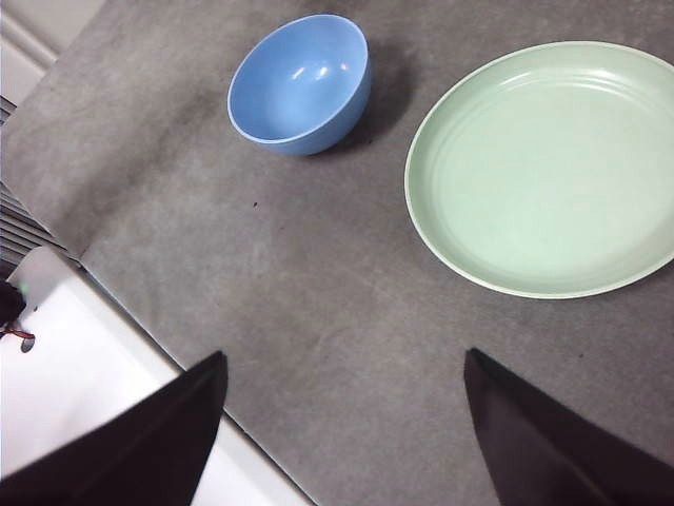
the plate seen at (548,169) lateral side vs the fingertips: right
the bowl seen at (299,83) L-R distance from jaws: left: 4.5 centimetres
depth reading for the bowl: 46.7 centimetres
remaining stroke from the fingertips to the plate: 24.0 centimetres
